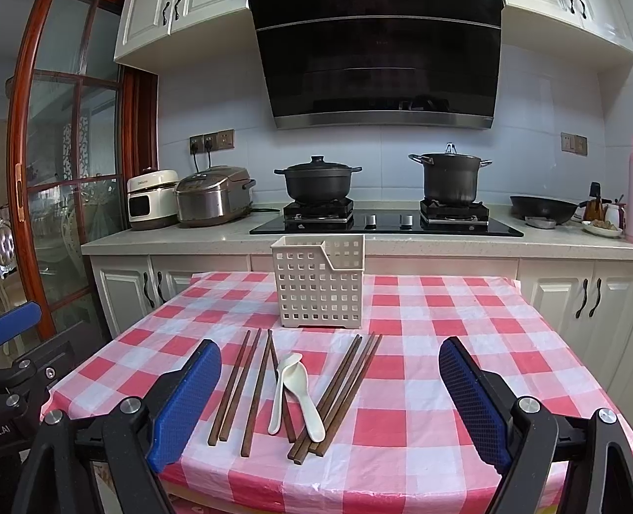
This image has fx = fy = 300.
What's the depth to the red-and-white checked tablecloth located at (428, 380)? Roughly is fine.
35 centimeters.
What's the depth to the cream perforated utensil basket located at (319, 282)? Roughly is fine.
49 centimeters.
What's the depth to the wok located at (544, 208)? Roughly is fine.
91 centimeters.
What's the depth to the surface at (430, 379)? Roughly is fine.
36 centimeters.
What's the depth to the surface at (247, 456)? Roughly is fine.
26 centimeters.
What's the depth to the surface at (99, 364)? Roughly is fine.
40 centimeters.
